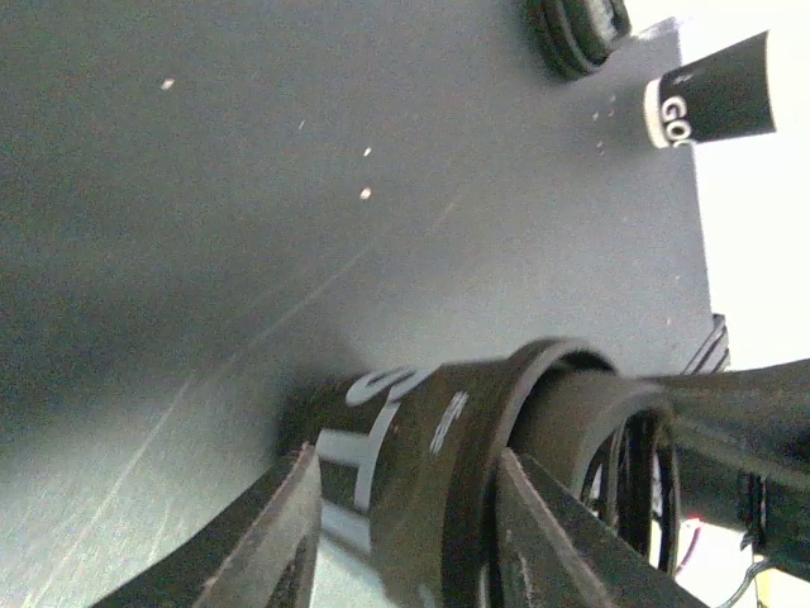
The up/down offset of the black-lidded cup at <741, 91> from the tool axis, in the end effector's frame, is 5.7 cm up.
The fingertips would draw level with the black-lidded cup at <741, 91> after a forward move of 35.3 cm.
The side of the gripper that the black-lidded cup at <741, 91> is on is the right.
